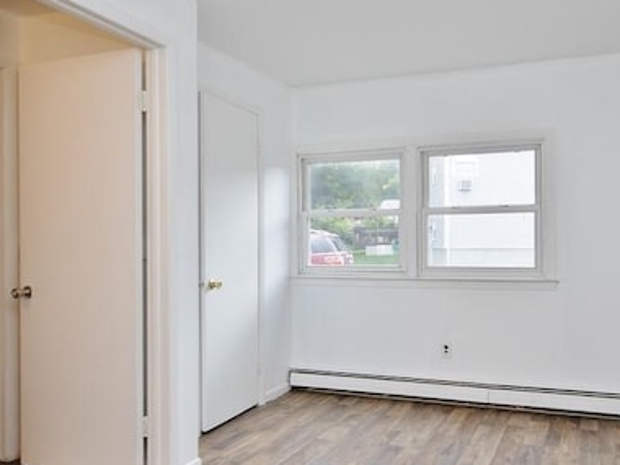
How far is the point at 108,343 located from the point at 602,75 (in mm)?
3424

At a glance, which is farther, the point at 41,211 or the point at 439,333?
the point at 439,333

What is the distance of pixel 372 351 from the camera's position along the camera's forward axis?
4.24 metres

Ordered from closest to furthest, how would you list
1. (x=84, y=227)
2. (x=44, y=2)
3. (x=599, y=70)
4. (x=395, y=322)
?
(x=44, y=2)
(x=84, y=227)
(x=599, y=70)
(x=395, y=322)

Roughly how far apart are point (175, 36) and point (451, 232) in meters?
2.29

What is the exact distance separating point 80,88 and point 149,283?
1.03 meters

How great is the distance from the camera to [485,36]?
3.25 metres

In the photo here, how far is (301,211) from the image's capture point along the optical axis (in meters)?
4.55

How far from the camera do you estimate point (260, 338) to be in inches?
161

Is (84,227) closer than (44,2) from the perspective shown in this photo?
No

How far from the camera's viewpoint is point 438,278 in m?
3.99

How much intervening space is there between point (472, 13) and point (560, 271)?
1.82 metres

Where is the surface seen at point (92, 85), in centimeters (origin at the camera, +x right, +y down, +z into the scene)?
(-105, -72, 289)

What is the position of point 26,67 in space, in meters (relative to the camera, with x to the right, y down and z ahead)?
(-1.44, -0.85, 3.12)

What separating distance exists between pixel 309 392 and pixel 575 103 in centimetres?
296

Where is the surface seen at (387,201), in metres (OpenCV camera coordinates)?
(0.62, -0.24, 4.26)

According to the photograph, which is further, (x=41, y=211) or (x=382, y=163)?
(x=382, y=163)

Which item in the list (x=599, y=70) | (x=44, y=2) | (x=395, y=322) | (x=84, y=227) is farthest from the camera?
(x=395, y=322)

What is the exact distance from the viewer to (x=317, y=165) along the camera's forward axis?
180 inches

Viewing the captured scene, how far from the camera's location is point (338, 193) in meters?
4.47

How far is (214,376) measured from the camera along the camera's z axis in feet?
11.9

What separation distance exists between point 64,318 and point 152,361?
1.76ft

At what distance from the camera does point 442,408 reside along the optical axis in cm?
380
